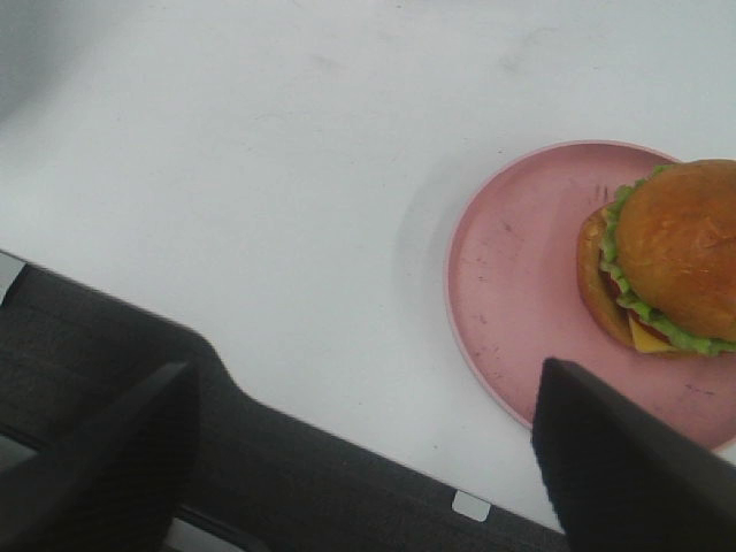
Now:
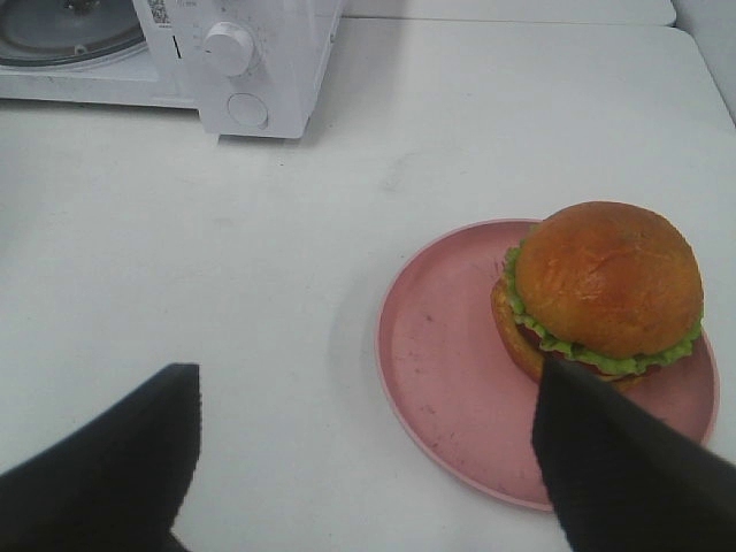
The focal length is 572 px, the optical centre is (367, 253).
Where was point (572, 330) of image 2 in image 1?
[658, 297]
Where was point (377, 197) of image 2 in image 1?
[493, 74]
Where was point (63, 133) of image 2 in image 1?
out of view
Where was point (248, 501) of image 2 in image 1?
[294, 353]
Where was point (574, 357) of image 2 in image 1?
[649, 321]
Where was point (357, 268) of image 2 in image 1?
[449, 152]
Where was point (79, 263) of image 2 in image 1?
[172, 69]
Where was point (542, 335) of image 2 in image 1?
[624, 290]
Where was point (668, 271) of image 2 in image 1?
out of view
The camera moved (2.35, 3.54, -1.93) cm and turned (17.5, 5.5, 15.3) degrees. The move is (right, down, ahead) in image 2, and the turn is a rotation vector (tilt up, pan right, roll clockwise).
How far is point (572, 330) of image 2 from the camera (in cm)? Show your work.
In image 1: (658, 297)
Lens distortion: small
Without the rotation = (658, 297) rotated by (-17.5, -5.5, -15.3) degrees = (629, 400)
Disparity in y = 400 - 330 = 70 px
Pixels from centre = 400 - 253 = 147 px
Depth = (focal length * move down - pixels from centre * move ahead) / disparity = (572 * 3.54 - 147 * (-1.93)) / 70 = (2024.88 - (-283.71)) / 70 = 2308.59 / 70 = 33.0 cm
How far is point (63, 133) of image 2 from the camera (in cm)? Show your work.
In image 1: out of view, so can't triangulate
Depth by eye ~ 56.5 cm
